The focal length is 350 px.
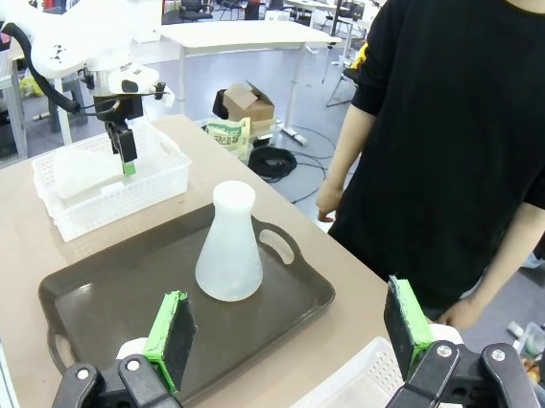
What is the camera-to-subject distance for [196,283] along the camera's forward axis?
521 millimetres

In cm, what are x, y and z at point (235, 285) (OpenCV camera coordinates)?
(-5.2, 11.5, 47.8)

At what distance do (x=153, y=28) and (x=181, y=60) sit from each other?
148.07 inches

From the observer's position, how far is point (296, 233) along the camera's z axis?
64.2cm

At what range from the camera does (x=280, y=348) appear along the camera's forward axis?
17.93 inches

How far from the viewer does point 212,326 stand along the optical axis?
467 mm

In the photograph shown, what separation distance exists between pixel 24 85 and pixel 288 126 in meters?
2.89

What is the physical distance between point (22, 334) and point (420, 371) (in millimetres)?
542

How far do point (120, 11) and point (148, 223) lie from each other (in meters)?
0.38

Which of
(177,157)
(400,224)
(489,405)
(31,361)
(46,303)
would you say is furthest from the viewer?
(177,157)

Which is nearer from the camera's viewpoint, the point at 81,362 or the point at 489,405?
the point at 489,405

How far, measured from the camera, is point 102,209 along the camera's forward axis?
1.854 feet

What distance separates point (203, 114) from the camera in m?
3.01

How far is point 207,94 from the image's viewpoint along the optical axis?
3405 millimetres

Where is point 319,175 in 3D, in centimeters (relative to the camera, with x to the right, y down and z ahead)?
(33.1, -20.2, 245.3)

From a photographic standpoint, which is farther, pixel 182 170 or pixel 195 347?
pixel 182 170

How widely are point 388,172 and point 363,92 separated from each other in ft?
0.58

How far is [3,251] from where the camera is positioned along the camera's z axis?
502 mm

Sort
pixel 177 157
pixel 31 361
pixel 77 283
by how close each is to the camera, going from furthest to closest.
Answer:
pixel 177 157 > pixel 77 283 > pixel 31 361

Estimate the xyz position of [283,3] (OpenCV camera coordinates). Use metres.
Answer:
(0.194, -4.033, 6.158)

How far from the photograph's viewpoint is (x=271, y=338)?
463 mm

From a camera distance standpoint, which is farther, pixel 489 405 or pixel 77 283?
pixel 77 283

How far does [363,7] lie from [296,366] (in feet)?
18.17
